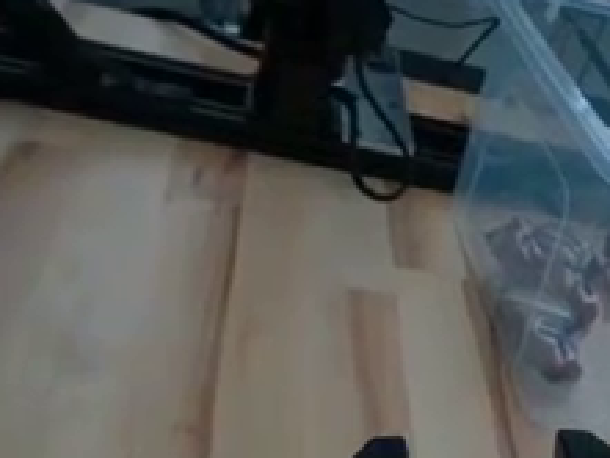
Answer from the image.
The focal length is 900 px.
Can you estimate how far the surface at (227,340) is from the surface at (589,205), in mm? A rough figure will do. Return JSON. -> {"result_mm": 184}
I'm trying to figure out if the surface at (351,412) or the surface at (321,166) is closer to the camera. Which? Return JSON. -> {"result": "surface at (351,412)"}
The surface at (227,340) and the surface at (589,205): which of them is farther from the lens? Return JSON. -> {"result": "surface at (227,340)"}
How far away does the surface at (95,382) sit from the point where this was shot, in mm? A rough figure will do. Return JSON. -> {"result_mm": 401}
